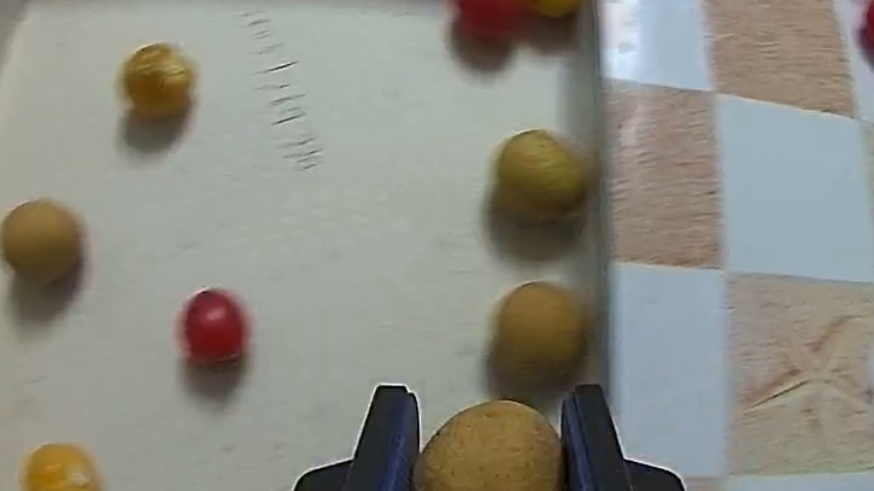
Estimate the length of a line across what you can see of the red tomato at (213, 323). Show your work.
Actual span ≈ 2.2 cm
Opposite edges: (213, 288), (213, 372)
Span in the image = 372 − 288 = 84 px
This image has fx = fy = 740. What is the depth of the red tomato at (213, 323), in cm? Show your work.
Distance from the camera = focal length × actual span / span in the image = 740 × 2.2 / 84 = 19.4 cm
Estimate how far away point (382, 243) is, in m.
0.217
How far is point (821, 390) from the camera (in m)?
0.223
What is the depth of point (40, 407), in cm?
18.5
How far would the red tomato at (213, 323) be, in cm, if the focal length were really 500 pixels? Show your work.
Distance from the camera = focal length × actual span / span in the image = 500 × 2.2 / 84 = 13.1 cm
